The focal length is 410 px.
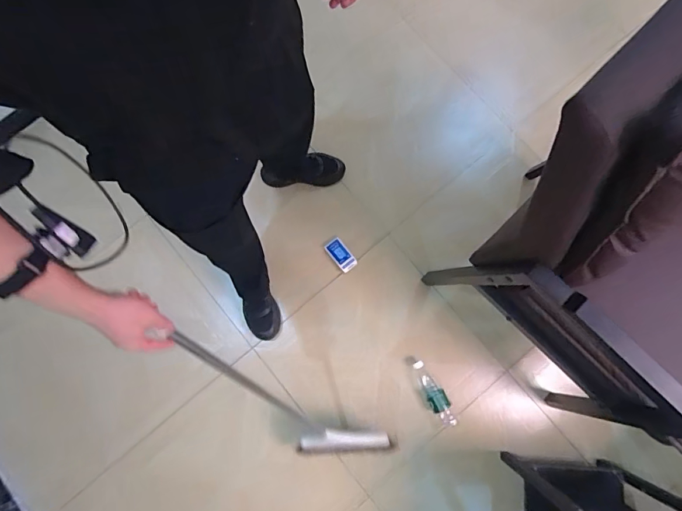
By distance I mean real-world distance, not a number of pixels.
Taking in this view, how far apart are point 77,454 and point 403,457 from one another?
3.815 feet

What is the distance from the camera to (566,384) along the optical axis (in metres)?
1.308

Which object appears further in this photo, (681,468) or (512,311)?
(681,468)

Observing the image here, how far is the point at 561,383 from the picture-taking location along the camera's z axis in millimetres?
1319

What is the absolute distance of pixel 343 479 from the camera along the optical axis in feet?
4.236

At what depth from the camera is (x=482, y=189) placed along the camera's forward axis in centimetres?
147.9

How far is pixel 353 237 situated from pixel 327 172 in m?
0.242

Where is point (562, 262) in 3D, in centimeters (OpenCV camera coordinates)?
(38.1, 1.3, 71.3)

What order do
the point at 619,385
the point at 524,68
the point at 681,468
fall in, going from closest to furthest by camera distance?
the point at 619,385 → the point at 681,468 → the point at 524,68

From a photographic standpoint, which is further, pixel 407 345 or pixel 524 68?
pixel 524 68

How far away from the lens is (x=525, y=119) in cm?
184.6

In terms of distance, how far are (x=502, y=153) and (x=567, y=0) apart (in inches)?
35.82

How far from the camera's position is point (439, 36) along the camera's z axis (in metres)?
1.946

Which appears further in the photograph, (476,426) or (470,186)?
(470,186)

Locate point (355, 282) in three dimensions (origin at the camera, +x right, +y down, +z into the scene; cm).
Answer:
(5.2, 9.4, 143.4)

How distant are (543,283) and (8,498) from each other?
68.14 inches

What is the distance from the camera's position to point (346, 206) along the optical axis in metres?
1.455

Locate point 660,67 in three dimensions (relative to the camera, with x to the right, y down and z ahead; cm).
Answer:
(36.9, -21.7, 47.8)

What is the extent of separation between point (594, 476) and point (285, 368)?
38.53 inches

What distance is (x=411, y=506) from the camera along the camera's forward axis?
4.293 feet

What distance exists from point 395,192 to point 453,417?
773 millimetres

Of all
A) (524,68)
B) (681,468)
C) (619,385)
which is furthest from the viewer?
(524,68)

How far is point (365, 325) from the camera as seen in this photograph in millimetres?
1407
